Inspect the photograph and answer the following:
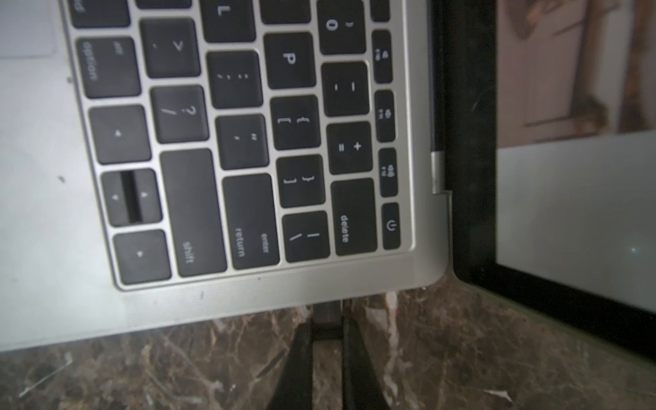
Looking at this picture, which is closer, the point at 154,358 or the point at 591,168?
the point at 591,168

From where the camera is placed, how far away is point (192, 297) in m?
0.081

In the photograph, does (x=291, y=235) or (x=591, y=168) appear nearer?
(x=591, y=168)

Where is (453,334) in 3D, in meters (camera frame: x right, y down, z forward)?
(0.059, 0.057, 0.107)

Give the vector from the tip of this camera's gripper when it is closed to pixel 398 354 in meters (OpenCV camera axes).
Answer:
(0.032, 0.013, 0.009)

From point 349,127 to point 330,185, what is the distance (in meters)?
0.020

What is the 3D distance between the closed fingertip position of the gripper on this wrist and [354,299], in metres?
0.017

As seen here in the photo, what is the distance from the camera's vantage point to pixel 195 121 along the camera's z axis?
0.247ft

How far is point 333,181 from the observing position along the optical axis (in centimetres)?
8.3

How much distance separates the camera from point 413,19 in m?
0.080

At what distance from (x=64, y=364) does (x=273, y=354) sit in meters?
0.078

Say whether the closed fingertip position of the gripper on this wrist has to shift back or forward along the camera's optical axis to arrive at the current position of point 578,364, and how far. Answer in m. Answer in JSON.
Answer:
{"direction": "forward", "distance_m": 0.023}

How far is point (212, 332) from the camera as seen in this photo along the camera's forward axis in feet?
0.304

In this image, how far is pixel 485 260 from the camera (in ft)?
0.263

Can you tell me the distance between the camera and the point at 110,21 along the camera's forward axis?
0.227 feet

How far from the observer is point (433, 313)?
10.4cm

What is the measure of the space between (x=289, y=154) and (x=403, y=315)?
0.267ft

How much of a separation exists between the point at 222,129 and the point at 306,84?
3.2 cm

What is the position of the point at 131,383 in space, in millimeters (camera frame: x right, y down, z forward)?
(-78, 66, 91)

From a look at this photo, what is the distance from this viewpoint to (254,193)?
8.0 centimetres

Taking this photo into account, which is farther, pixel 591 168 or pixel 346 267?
pixel 346 267

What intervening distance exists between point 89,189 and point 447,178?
124 millimetres

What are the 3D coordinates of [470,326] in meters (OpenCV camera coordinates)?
(0.067, 0.054, 0.107)

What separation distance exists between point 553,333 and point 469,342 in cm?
4.6

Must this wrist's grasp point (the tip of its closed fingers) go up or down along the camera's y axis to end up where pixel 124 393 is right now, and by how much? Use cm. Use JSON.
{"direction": "down", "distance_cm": 1.9}
